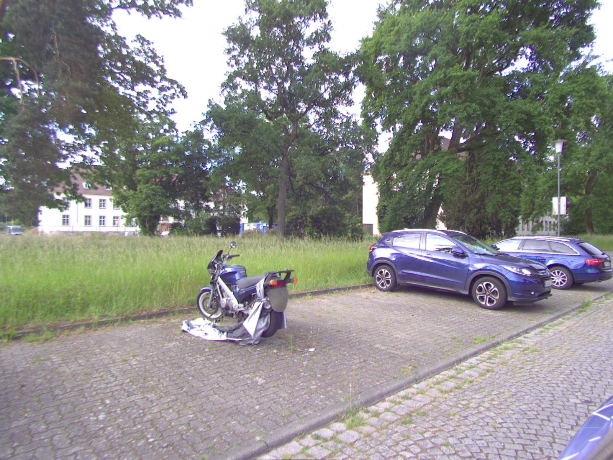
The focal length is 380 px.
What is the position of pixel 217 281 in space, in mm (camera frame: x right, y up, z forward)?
(-1434, -800, 6127)

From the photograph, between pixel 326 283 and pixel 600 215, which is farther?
pixel 600 215

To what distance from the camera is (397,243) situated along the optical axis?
32.5 ft

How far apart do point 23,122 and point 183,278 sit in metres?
14.8

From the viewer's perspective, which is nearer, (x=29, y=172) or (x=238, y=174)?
(x=29, y=172)

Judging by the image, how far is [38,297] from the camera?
19.8ft

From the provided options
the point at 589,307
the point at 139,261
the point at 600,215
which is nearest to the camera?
the point at 139,261

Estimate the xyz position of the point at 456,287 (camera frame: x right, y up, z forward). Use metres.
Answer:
(3.30, -1.21, 8.45)

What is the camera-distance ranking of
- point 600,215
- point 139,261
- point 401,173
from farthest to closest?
point 600,215 > point 401,173 > point 139,261

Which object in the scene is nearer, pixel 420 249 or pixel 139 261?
pixel 139 261

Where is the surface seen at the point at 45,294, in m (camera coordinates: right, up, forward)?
(-4.28, -1.01, 6.17)

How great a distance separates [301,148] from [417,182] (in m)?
9.20

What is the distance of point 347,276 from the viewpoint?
10.6m

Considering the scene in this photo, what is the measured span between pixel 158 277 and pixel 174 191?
45689 mm

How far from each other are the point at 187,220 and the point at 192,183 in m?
4.65

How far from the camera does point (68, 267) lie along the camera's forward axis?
7.46 metres

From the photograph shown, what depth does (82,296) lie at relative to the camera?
250 inches

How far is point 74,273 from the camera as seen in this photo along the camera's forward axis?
7.21 metres

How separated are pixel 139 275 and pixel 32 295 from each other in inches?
67.5

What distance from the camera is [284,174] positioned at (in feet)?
88.4

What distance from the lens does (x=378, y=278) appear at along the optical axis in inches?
395

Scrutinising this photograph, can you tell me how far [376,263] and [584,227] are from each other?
216ft

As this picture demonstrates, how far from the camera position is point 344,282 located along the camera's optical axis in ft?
33.3
